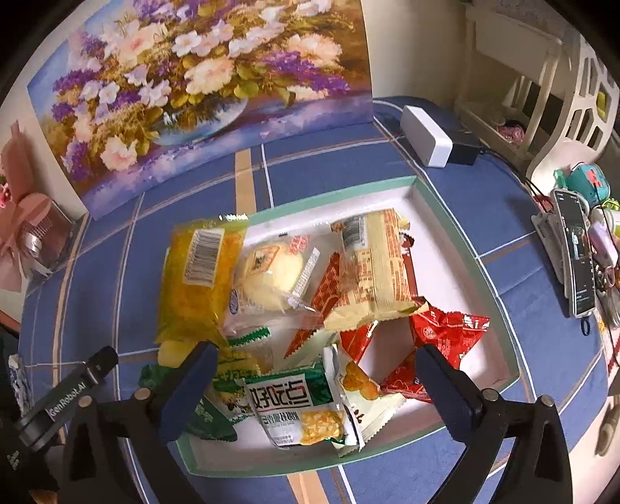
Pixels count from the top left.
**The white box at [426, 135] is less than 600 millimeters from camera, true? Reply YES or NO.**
YES

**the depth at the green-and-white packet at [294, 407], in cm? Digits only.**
12.3

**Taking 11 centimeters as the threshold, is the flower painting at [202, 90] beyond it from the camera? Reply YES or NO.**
YES

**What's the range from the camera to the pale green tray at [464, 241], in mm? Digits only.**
190

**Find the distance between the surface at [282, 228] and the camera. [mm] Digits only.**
251

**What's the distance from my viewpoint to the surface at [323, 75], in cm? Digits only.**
26.7

